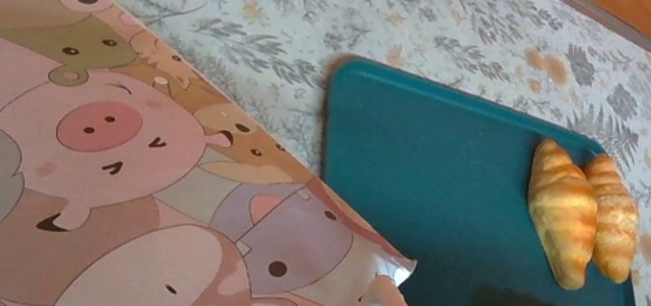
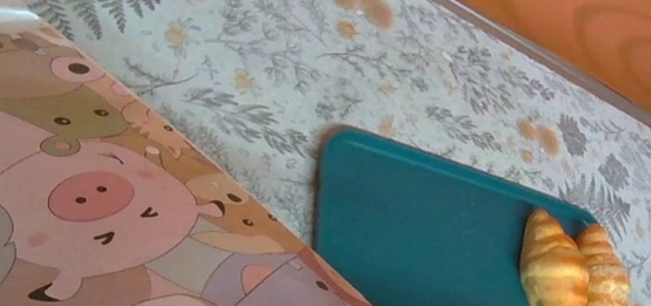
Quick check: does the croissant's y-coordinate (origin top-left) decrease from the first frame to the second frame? no
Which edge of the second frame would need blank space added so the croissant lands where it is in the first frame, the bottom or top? bottom
